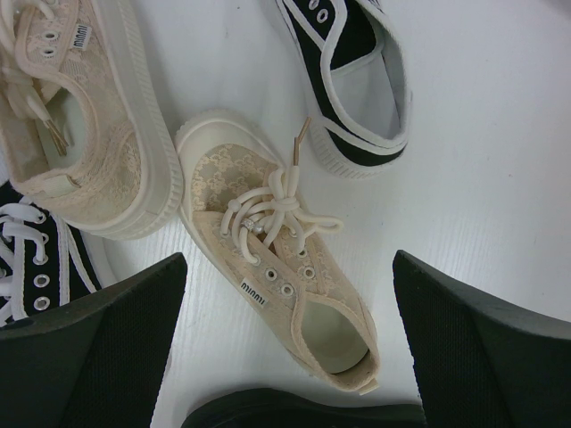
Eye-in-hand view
Which of these two is further from the camera: the surface at x=121, y=110, the surface at x=338, y=148?
The surface at x=338, y=148.
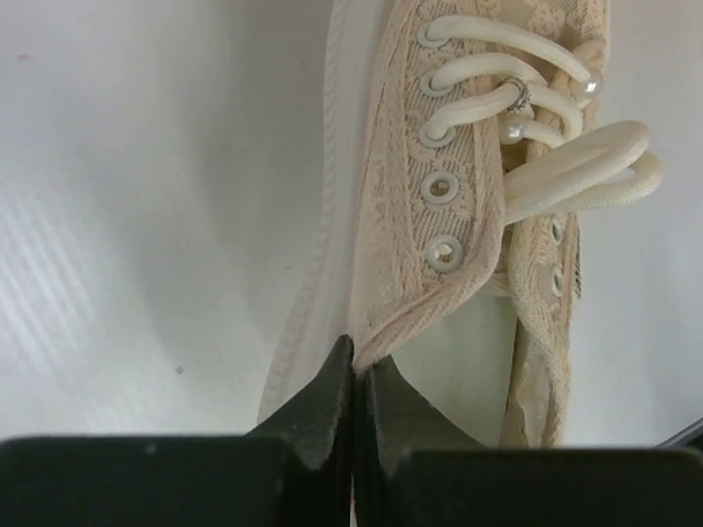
Which of these two is further from the camera: the surface at x=287, y=30, the surface at x=490, y=399?
The surface at x=287, y=30.
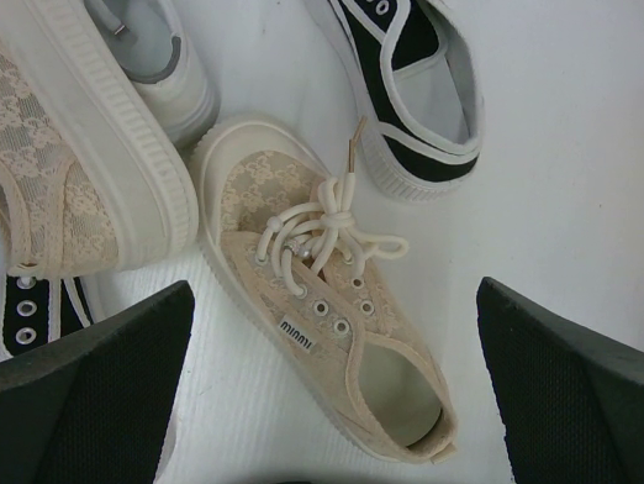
Which of these two is further from the camera: the surface at x=147, y=190, the surface at x=106, y=419?
The surface at x=147, y=190.
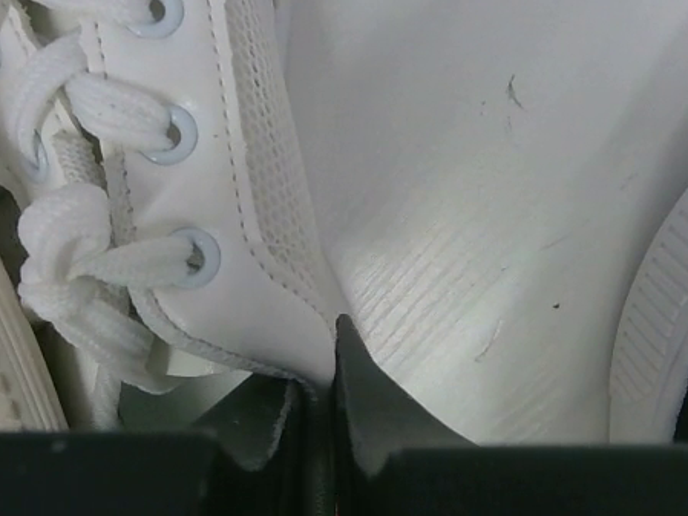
Which of these two is further from the camera: the surface at x=393, y=43, the surface at x=636, y=273?
The surface at x=636, y=273.
